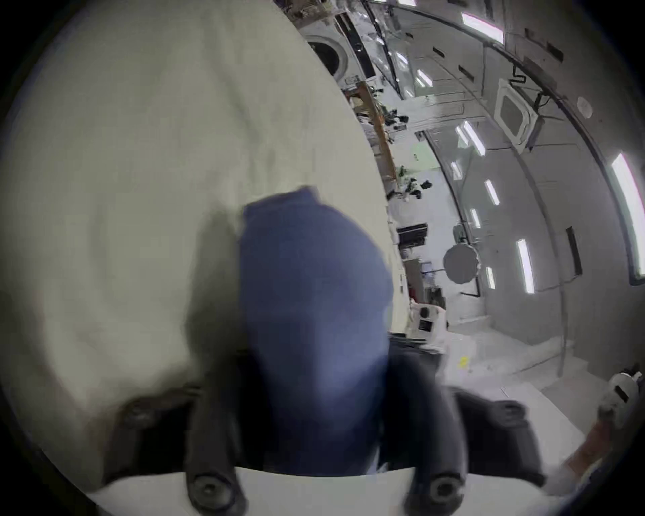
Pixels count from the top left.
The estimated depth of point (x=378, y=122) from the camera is 139.5 centimetres.
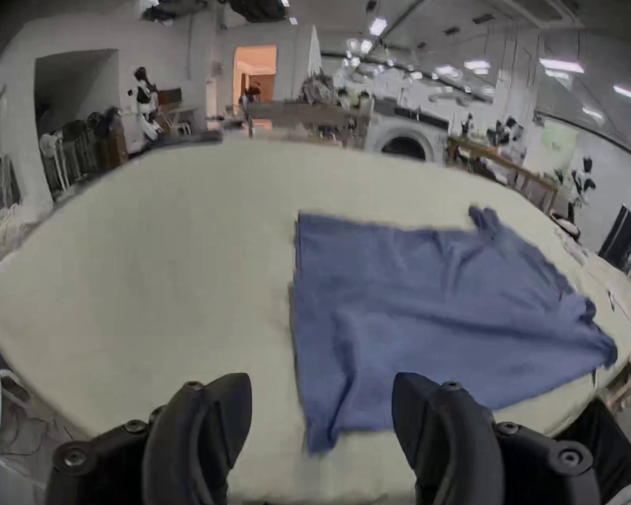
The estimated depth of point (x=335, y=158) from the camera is 80.6 centimetres.
